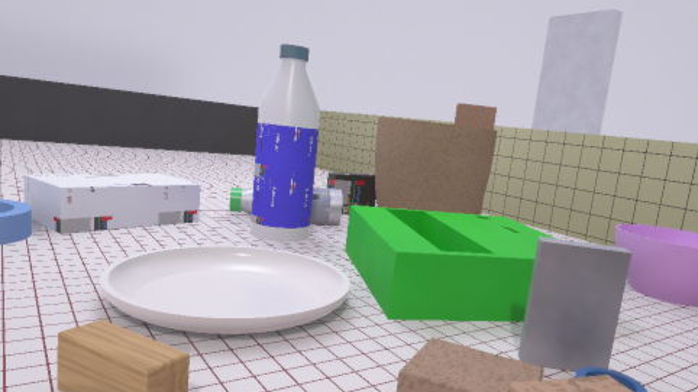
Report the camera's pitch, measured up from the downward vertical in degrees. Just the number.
82
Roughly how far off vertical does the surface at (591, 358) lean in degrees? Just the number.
0
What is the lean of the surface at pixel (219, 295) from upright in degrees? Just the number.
90
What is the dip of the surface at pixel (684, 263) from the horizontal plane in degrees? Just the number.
75
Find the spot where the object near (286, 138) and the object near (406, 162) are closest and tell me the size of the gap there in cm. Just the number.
12.9
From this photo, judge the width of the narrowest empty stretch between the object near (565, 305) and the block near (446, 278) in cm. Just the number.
5.9
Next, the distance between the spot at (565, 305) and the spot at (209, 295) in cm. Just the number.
23.9
